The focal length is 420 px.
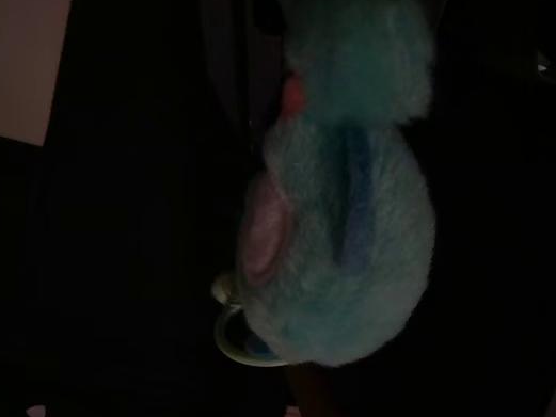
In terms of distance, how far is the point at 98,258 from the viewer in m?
0.695

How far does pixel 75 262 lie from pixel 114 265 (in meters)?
0.065

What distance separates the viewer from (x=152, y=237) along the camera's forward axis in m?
0.695

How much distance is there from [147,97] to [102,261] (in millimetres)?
279

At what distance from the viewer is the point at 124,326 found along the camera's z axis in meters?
0.728

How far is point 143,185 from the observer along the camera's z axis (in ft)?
2.212

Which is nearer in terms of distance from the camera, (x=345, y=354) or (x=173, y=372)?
(x=345, y=354)

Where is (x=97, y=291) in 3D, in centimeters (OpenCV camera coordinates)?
(-30.7, 14.2, 71.0)

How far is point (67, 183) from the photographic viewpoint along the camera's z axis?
67.5cm

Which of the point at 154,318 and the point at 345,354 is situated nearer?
the point at 345,354

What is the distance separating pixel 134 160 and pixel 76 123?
10.3 centimetres

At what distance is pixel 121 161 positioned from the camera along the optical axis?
663 millimetres

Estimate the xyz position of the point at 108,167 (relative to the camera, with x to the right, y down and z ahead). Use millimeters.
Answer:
(-267, -63, 664)

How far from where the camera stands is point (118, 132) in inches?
25.79

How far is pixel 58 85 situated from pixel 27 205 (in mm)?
200

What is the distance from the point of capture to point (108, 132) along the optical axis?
653 mm
